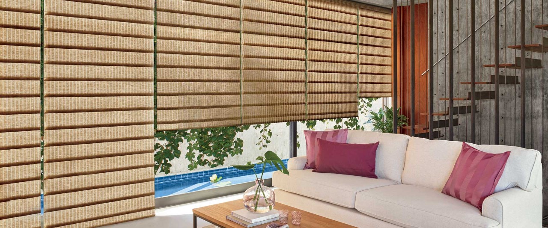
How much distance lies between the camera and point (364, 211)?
3.20m

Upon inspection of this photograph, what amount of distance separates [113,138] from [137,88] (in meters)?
0.49

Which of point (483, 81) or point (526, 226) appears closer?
point (526, 226)

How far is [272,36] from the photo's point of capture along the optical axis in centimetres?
462

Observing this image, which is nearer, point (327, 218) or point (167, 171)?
point (327, 218)

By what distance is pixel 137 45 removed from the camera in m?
3.66

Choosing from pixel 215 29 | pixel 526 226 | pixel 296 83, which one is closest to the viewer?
pixel 526 226

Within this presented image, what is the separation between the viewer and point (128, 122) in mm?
3619

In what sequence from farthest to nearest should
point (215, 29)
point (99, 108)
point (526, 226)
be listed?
point (215, 29)
point (99, 108)
point (526, 226)

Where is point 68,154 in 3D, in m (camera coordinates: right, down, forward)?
(-1.71, 0.34, 3.36)

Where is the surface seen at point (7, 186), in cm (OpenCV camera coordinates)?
(-205, 56, 310)

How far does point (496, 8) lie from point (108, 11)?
11.8 feet

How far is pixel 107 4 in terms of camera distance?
3484 millimetres

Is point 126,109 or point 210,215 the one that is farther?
point 126,109

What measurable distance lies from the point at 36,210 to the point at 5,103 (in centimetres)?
88

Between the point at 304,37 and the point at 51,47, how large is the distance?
2771 millimetres

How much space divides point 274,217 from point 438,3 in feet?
14.8

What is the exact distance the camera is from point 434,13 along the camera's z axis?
591cm

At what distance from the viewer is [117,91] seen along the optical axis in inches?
140

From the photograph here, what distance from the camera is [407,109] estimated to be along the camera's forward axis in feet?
21.8

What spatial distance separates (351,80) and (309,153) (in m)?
1.76

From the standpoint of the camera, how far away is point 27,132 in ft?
10.5

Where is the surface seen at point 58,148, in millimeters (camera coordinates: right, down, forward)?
(-1762, 280, 3311)
